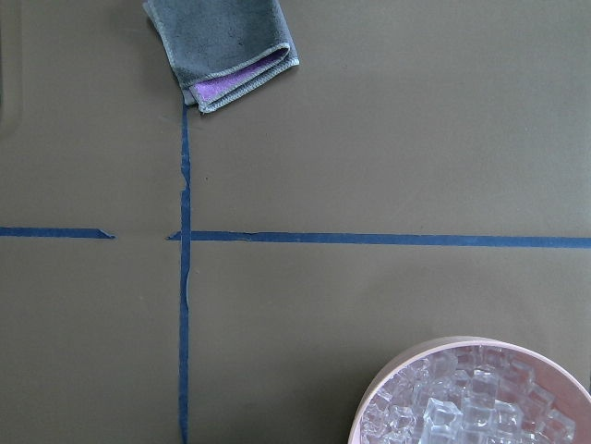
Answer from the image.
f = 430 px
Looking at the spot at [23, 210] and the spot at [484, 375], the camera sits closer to the spot at [484, 375].
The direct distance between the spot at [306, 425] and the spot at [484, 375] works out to 7 inches.
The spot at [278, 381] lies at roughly 17 inches from the camera.
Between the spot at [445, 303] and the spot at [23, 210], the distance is 17 inches.
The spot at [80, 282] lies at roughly 17 inches from the camera.
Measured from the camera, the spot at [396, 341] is 16 inches away.
